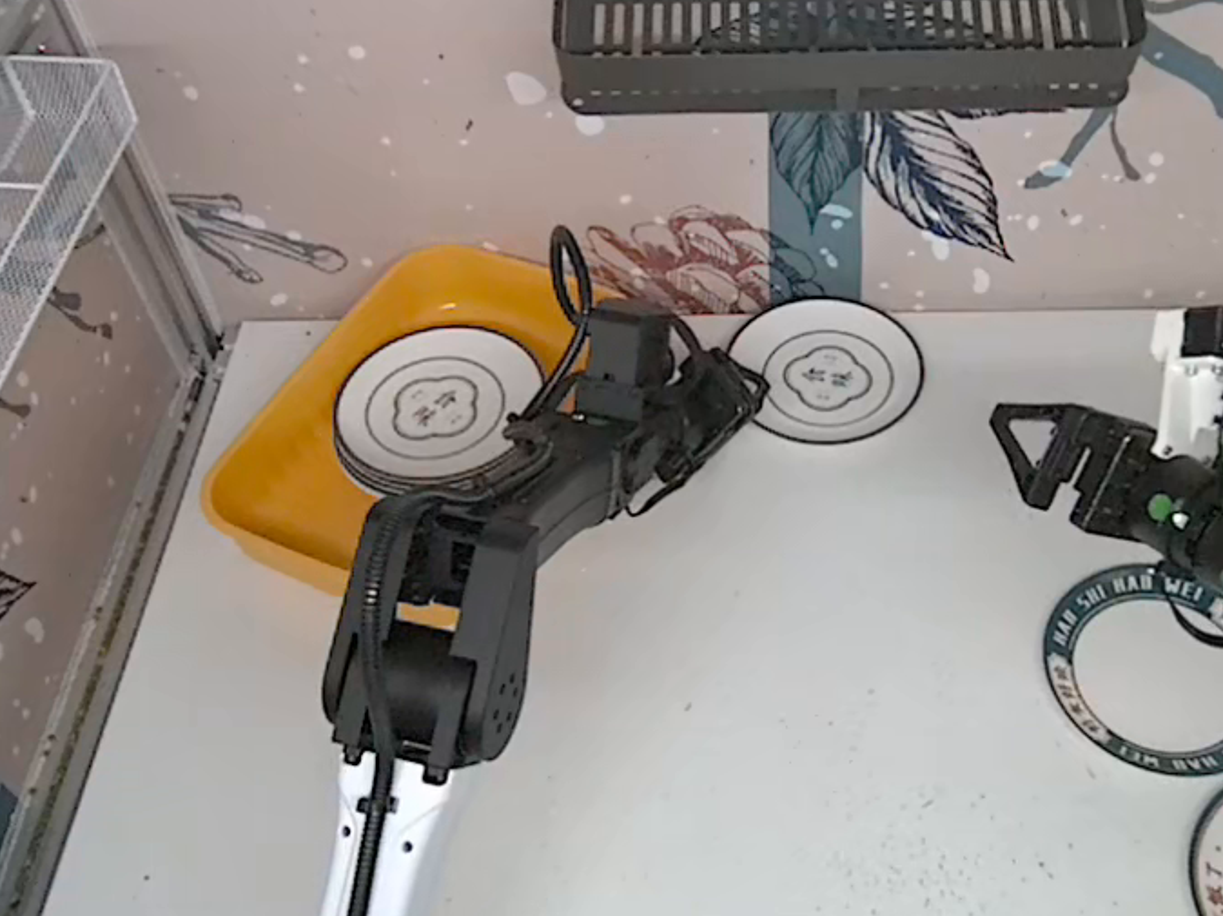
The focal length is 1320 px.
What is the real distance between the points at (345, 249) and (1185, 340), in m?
0.776
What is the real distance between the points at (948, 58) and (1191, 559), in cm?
50.9
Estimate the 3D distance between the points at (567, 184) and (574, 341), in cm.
26.1
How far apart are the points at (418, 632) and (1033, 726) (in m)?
0.480
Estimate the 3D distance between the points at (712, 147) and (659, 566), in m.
0.372
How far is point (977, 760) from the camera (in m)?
0.947
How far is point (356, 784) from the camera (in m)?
0.676
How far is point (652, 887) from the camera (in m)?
0.893
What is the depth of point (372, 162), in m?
1.134
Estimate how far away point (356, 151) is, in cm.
112.3
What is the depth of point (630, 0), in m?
0.959
